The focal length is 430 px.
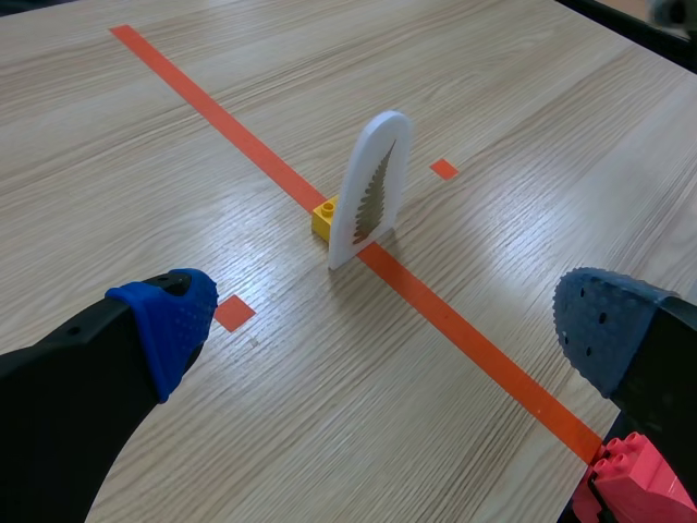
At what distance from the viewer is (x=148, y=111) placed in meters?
0.35

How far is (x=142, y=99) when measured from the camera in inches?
14.15

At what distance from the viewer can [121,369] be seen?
0.254ft

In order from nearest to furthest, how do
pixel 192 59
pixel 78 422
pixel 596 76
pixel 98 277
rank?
1. pixel 78 422
2. pixel 98 277
3. pixel 192 59
4. pixel 596 76

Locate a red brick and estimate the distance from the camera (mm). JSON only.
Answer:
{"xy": [632, 479], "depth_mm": 220}

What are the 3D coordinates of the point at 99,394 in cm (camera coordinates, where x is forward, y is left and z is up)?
(7.2, 4.3, -2.1)

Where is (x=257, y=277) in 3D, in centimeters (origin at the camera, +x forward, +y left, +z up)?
(27.9, 6.2, -0.5)

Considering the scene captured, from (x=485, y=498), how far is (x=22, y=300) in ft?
0.93

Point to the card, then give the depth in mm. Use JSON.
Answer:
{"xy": [373, 187], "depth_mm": 261}

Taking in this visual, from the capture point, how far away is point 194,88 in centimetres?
37.8

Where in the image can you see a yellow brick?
(323, 217)

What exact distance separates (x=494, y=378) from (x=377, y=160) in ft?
0.49

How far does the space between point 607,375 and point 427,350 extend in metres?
0.18

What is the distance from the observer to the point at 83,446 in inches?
2.76

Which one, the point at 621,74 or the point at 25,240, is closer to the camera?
the point at 25,240

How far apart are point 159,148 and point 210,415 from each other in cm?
21.4

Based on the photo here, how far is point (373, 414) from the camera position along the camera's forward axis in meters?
0.24

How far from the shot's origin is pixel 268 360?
0.25m

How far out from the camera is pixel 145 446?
0.707 feet

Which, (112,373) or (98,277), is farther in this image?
(98,277)
